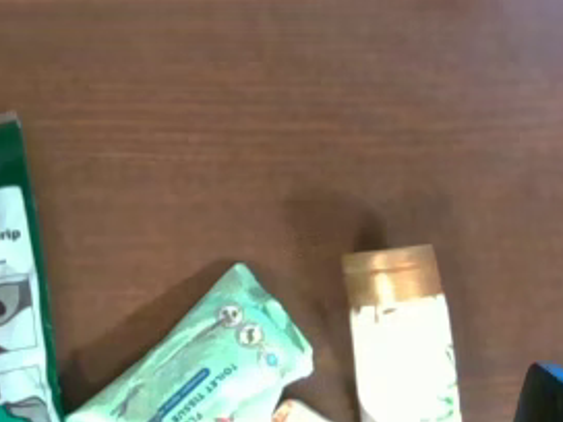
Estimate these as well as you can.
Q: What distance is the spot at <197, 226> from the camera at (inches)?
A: Approximately 14.9 in.
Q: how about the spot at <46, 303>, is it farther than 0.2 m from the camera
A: Yes.
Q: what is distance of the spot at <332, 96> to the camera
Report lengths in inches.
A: Approximately 16.1 in.
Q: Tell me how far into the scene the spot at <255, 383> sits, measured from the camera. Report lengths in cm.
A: Approximately 33.2 cm.
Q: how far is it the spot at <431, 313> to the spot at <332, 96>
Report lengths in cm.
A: Approximately 14.1 cm.
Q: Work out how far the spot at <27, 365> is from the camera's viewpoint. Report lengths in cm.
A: Approximately 32.2 cm.
